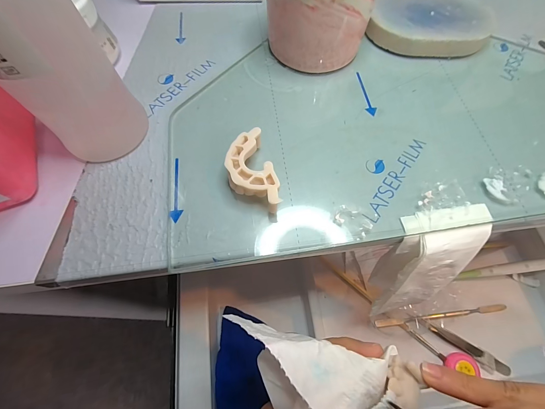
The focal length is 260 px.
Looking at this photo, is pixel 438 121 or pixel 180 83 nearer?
pixel 438 121

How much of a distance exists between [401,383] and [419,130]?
6.58 inches

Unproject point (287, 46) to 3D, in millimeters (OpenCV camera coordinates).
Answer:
(12, -125, 208)

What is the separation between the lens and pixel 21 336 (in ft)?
3.091

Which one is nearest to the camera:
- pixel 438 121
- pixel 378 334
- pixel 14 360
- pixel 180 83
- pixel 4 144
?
pixel 4 144

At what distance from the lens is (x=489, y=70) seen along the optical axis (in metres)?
0.227

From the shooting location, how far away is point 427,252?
16.4 centimetres

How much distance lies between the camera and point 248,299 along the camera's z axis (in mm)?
309

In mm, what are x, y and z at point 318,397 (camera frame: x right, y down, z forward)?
(21, 90, 123)

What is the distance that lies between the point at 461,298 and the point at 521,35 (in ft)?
0.908

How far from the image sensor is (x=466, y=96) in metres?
0.212

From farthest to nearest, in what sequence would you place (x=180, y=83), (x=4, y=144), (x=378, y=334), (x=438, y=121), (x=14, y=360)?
(x=14, y=360), (x=378, y=334), (x=180, y=83), (x=438, y=121), (x=4, y=144)

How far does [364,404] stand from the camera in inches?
5.13

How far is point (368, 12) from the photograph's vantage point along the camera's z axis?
7.50 inches

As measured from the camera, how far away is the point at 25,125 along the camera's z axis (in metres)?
0.183

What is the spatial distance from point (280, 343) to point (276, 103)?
169mm

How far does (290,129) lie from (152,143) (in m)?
0.103

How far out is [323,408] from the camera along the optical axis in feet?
0.398

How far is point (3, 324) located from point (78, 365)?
359 mm

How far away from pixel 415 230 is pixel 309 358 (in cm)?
9.9

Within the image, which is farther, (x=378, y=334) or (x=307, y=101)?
(x=378, y=334)

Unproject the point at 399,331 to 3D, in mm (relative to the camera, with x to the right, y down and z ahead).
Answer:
(143, 143, 298)

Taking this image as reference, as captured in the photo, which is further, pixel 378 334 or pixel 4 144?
pixel 378 334
